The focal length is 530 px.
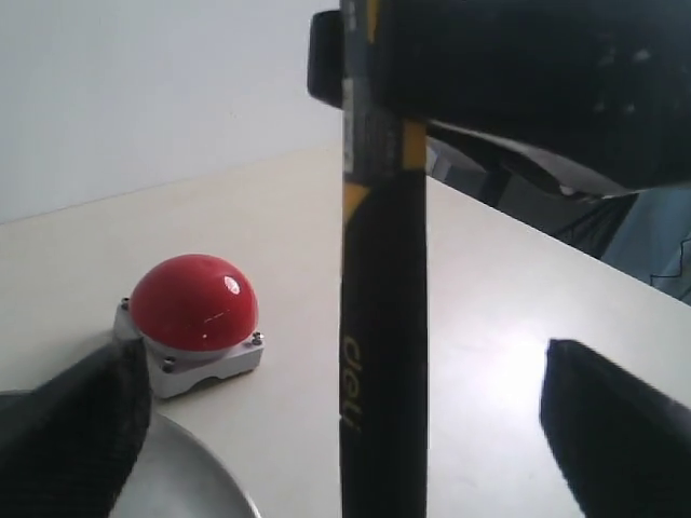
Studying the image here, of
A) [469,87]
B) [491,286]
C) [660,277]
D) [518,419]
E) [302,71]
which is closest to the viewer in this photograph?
[469,87]

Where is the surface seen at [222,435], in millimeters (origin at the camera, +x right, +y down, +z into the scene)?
(-80, 132, 353)

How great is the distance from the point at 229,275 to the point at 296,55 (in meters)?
0.407

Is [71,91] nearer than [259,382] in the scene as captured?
No

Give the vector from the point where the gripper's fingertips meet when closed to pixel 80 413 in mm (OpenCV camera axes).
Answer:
(-46, -2, -29)

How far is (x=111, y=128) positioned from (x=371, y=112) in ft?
1.658

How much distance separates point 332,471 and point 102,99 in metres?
0.382

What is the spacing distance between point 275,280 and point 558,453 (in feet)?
1.390

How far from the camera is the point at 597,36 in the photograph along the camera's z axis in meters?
0.082

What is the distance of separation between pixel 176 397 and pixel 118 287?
12.9 centimetres

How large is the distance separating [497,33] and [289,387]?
0.362 meters

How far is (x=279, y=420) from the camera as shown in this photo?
376 millimetres

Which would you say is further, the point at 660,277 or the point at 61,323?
the point at 660,277

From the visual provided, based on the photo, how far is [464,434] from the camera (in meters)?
0.416

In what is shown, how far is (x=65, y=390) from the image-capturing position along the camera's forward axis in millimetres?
90

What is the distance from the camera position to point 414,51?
0.258 ft

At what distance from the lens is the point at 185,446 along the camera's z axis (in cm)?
32.8

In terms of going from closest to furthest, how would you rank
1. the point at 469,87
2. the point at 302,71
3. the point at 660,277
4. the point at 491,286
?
the point at 469,87 → the point at 491,286 → the point at 302,71 → the point at 660,277

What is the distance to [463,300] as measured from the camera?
58.5 cm

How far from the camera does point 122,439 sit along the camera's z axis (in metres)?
0.107

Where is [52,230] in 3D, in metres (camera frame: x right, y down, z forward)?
(-0.267, -0.004, 0.491)

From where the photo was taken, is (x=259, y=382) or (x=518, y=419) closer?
(x=259, y=382)

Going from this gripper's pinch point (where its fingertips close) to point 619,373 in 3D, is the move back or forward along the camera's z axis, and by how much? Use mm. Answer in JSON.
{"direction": "back", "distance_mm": 20}

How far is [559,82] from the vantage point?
8.3 cm

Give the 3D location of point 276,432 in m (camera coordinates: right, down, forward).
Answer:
(-0.046, 0.136, 0.367)

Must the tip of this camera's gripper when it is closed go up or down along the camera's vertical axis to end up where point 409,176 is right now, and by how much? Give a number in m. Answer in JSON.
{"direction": "up", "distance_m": 0.041}

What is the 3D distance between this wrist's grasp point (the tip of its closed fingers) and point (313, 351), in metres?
0.337
